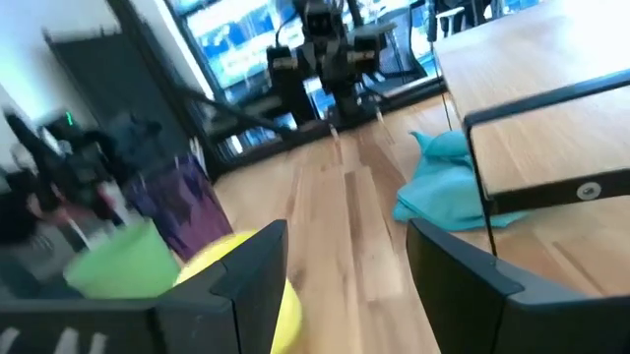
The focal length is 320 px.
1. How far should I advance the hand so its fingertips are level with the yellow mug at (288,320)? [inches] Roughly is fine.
about 5in
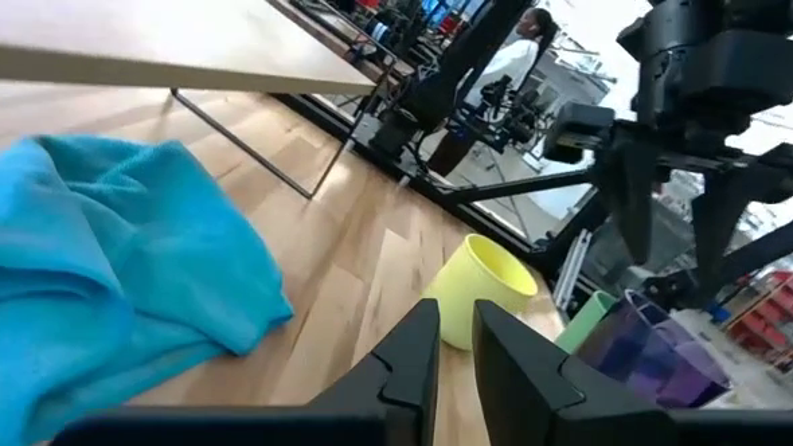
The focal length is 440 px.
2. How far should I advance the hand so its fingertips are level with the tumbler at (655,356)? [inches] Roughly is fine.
about 6in
